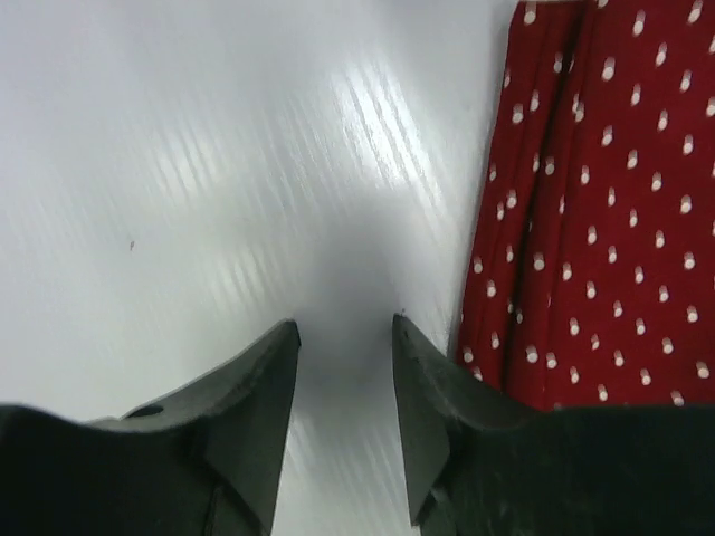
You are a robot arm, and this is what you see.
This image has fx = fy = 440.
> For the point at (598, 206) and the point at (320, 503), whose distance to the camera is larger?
My answer is the point at (320, 503).
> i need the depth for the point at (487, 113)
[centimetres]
About 14.0cm.
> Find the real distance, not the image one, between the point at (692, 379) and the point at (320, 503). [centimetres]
Just about 12.8cm.
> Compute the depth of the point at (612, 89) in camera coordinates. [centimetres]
The camera is 12.3cm from the point at (612, 89).
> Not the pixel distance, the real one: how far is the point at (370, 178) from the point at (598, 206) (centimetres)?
I get 6.9cm.
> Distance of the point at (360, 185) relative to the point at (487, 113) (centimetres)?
I'd say 4.7cm.
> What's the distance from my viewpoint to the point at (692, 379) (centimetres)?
About 13.6cm from the camera.
